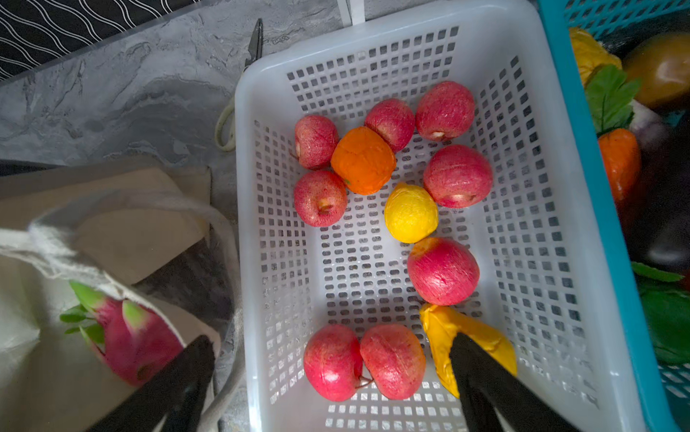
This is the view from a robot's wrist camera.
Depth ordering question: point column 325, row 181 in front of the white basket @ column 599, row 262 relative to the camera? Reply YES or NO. NO
